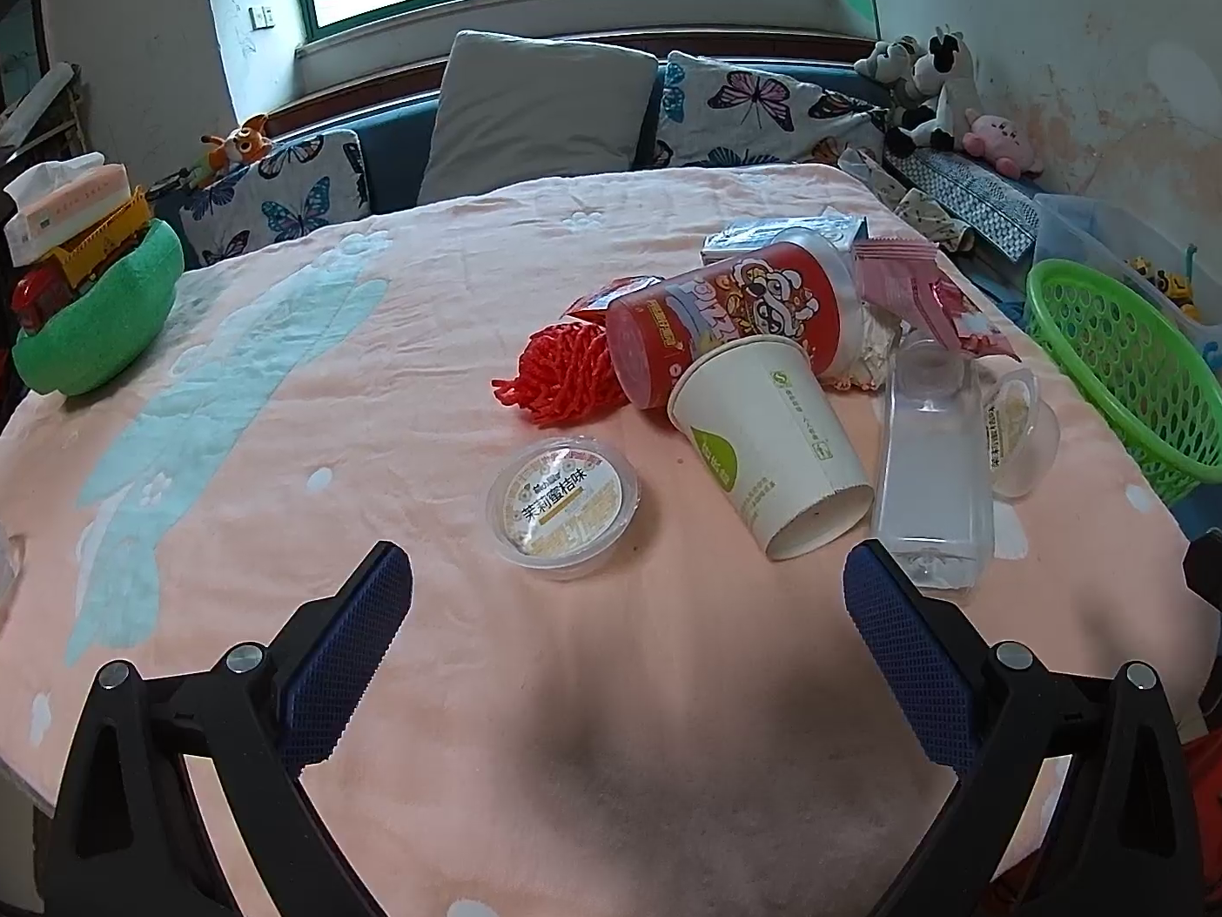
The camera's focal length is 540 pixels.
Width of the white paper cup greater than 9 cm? nope
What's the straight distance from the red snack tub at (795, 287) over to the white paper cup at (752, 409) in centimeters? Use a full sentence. A string stretched from the red snack tub at (795, 287) to the white paper cup at (752, 409) would measure 7.4 cm.
